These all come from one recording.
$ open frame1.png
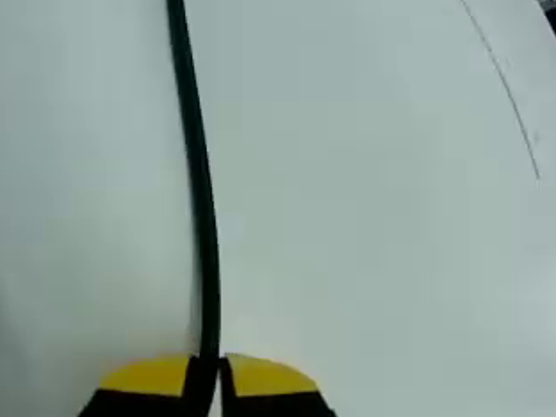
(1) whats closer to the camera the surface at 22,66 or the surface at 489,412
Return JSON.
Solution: {"estimate": "surface at 22,66"}
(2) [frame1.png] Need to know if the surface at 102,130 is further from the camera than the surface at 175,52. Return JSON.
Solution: {"estimate": false}
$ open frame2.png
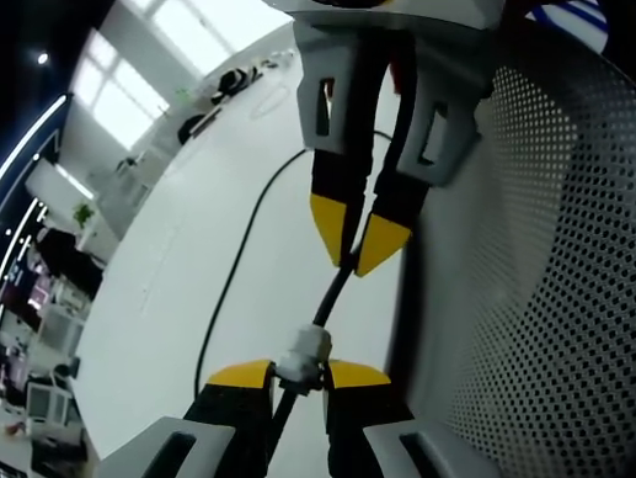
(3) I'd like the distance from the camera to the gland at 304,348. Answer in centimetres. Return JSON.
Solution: {"estimate_cm": 10.6}
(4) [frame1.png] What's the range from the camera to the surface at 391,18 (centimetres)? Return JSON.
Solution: {"estimate_cm": 23.3}
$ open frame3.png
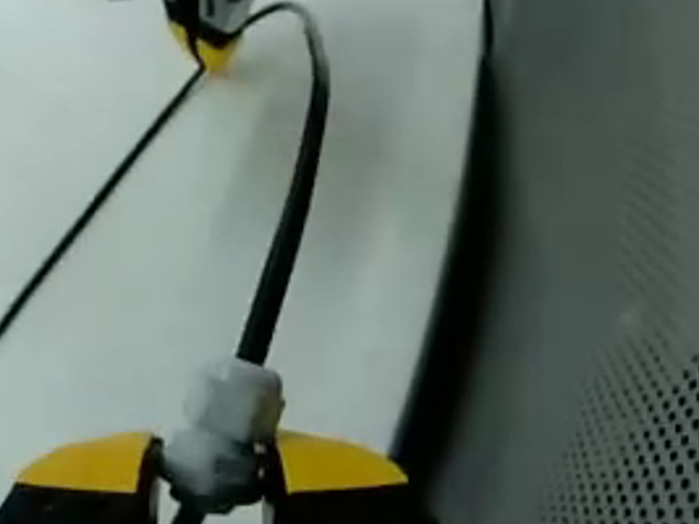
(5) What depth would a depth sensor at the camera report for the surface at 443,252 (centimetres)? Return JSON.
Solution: {"estimate_cm": 28.0}
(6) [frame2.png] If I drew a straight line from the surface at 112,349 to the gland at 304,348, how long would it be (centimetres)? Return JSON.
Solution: {"estimate_cm": 72.5}
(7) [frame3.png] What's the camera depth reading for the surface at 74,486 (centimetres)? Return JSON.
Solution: {"estimate_cm": 8.5}
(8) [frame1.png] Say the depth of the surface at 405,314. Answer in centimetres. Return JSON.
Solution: {"estimate_cm": 18.7}
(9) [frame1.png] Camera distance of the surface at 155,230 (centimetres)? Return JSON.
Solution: {"estimate_cm": 12.9}
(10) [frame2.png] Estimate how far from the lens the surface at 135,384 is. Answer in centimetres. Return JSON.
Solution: {"estimate_cm": 37.5}
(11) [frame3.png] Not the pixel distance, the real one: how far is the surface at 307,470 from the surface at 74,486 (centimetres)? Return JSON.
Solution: {"estimate_cm": 4.3}
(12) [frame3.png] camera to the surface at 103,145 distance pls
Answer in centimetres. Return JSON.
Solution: {"estimate_cm": 39.2}
